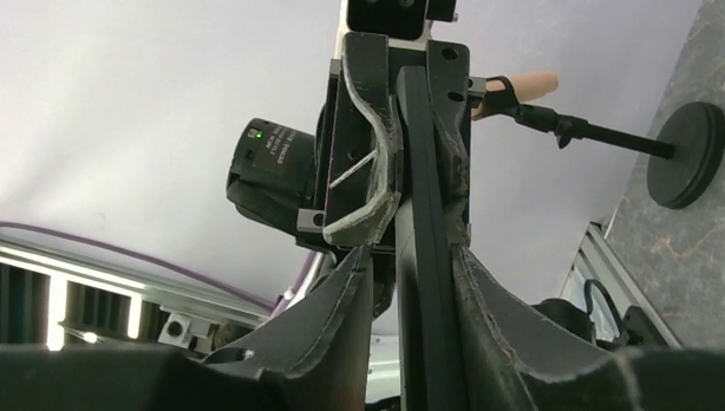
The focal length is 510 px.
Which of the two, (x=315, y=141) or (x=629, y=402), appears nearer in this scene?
(x=629, y=402)

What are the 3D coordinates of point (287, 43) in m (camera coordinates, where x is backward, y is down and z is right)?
(-0.700, -0.220, -0.099)

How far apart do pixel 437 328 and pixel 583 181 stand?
0.654 m

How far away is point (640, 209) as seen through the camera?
0.581 metres

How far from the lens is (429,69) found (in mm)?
231

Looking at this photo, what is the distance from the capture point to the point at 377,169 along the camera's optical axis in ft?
0.596

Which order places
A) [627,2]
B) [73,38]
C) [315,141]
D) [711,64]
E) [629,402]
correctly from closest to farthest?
[629,402] < [315,141] < [711,64] < [627,2] < [73,38]

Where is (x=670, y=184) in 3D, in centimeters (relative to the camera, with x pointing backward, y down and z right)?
(-49.6, -2.1, 31.9)

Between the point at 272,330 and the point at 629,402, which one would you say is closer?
the point at 629,402

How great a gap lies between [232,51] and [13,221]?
1.537 feet

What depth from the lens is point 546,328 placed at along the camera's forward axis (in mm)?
83

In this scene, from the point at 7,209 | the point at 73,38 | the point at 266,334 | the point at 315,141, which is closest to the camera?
the point at 266,334

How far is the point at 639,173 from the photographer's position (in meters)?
0.604

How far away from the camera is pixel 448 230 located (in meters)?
0.143

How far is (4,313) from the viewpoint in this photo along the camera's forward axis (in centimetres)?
280.2

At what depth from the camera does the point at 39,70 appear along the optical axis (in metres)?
0.770

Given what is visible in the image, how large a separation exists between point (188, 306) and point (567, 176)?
62.1 cm

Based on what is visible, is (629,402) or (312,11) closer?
(629,402)

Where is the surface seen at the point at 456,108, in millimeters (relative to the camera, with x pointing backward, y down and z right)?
(-205, -40, 39)

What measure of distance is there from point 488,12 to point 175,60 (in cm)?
43.4

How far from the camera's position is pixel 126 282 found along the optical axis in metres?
0.849

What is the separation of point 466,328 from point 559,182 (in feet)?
2.175
